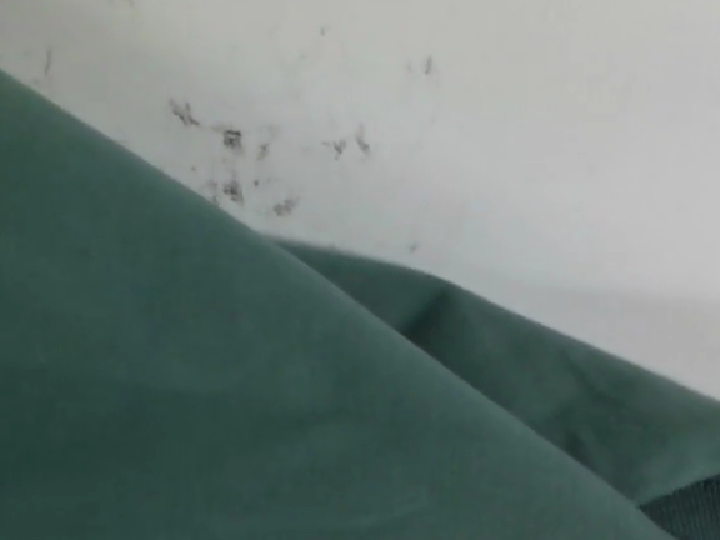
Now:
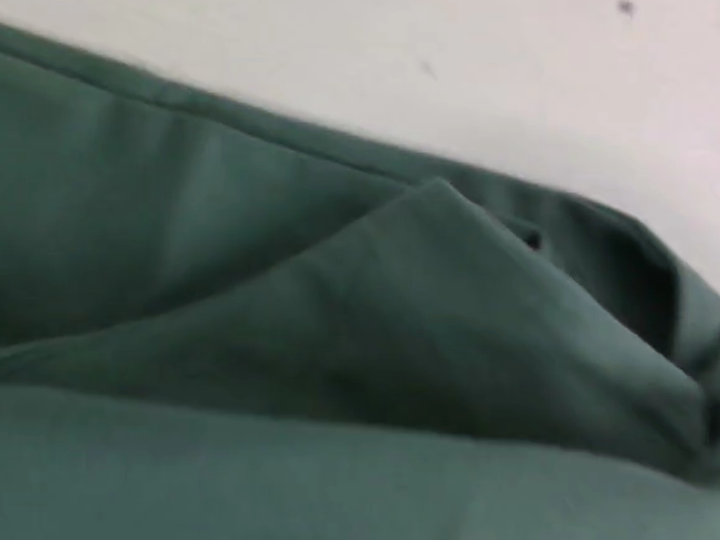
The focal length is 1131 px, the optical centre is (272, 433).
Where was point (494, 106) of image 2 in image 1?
out of view
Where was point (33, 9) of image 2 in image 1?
out of view
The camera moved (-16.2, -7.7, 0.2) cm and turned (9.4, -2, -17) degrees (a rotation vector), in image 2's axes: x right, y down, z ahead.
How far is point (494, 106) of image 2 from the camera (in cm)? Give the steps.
Same point in image 1: out of view, so can't triangulate
Depth by eye: about 26.3 cm
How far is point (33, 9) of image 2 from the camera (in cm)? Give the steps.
Same point in image 1: out of view, so can't triangulate
Depth by eye: about 30.2 cm
